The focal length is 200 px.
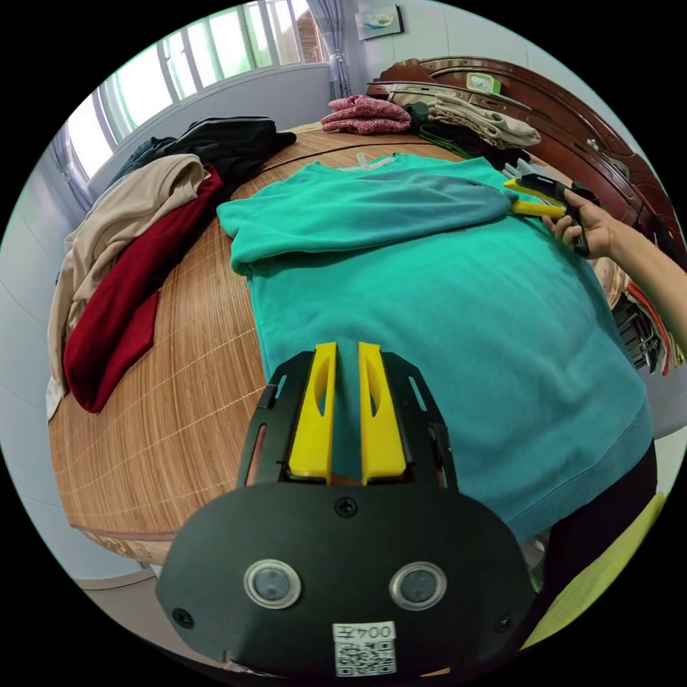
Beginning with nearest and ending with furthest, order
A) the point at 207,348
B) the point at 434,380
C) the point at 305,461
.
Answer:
1. the point at 305,461
2. the point at 434,380
3. the point at 207,348

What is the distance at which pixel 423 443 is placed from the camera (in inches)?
2.68

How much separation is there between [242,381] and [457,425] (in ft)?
0.654

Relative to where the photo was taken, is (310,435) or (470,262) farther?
(470,262)

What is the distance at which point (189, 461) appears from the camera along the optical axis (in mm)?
150

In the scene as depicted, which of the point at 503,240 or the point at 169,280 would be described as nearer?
the point at 503,240

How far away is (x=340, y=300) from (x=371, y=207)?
0.162 metres

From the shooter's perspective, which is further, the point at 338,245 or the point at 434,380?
the point at 338,245

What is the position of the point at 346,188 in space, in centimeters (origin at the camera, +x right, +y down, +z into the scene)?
(0.3, -26.9, 27.7)

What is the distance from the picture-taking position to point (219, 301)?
231 millimetres

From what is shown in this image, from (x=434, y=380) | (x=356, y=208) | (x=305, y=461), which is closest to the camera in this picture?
(x=305, y=461)

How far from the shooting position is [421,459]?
0.063 metres

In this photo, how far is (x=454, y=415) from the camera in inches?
5.77

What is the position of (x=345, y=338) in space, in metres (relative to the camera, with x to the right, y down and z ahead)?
(0.000, -0.009, 0.182)

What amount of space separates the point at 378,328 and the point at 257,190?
0.468m

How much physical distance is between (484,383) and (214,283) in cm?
35.0

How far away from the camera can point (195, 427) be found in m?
0.165

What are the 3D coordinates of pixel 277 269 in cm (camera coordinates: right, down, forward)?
(-8.2, -9.6, 22.6)

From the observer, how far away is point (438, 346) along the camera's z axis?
6.73 inches

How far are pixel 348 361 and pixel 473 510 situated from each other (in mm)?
141

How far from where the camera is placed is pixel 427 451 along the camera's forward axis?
2.57 inches

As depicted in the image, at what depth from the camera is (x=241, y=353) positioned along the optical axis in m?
0.196

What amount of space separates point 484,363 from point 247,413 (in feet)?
0.732
